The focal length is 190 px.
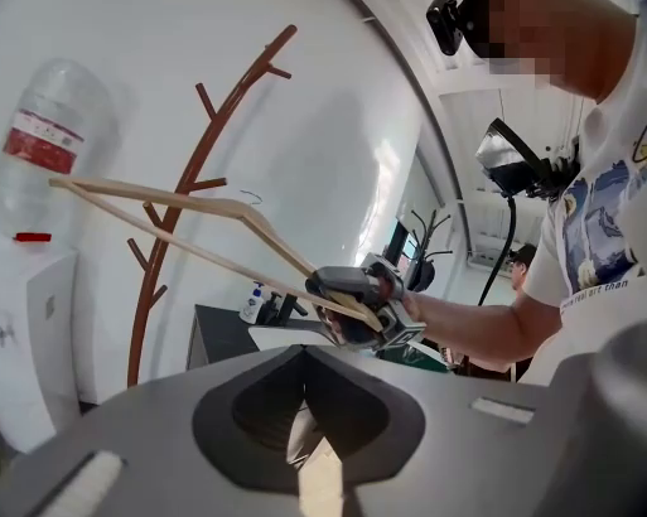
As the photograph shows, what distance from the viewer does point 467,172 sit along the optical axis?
89.01 inches

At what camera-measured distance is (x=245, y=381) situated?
67mm

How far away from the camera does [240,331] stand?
620 mm

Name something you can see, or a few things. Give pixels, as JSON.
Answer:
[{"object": "black cable", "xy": [511, 231]}]

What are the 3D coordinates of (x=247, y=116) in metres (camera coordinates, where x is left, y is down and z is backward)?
(0.273, -0.534, -0.576)

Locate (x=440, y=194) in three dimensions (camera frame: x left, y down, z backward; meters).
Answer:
(-1.790, -0.950, -2.600)

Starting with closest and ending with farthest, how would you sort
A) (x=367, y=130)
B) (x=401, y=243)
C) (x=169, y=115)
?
(x=169, y=115), (x=367, y=130), (x=401, y=243)

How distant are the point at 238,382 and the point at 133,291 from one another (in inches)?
28.96

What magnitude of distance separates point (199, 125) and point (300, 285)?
2.668 feet

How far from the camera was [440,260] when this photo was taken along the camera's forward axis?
301.7 cm

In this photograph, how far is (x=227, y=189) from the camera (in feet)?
2.005

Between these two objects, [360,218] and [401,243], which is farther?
[401,243]

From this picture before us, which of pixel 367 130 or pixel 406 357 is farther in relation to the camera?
pixel 406 357

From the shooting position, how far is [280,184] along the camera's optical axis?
0.743 meters

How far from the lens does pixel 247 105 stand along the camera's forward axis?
56.1 cm

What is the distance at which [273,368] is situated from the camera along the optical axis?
0.262ft

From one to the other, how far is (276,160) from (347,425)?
81.5cm

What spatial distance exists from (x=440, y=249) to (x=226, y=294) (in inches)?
124.65
